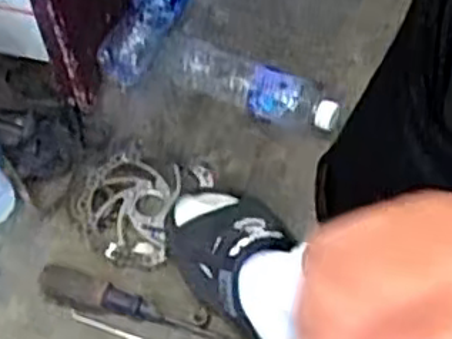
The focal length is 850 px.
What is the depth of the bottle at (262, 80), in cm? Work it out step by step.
Opposite edges: (163, 55), (339, 120)
True size ≈ 23.0 cm
Size in pixels = √((339 - 163)² + (120 - 55)²) = 188 px
Depth = focal length × true size / size in pixels = 850 × 23.0 / 188 = 104.0 cm
